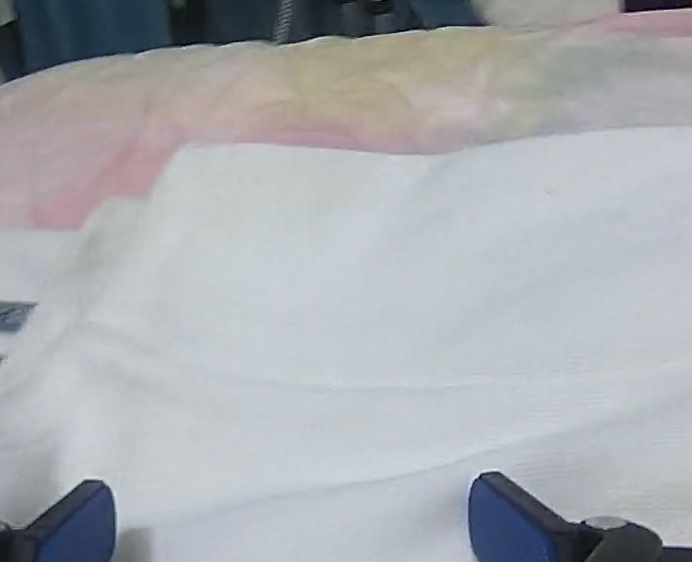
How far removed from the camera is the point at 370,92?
0.523m

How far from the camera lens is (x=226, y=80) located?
1.874 ft

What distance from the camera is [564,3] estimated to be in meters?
1.015

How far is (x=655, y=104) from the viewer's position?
0.425 metres

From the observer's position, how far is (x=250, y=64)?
0.597 m

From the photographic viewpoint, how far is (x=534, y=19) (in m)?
1.021

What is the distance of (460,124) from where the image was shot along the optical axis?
463 millimetres

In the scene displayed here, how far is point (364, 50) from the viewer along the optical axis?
58.7 cm

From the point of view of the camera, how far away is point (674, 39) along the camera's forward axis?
48.6 centimetres
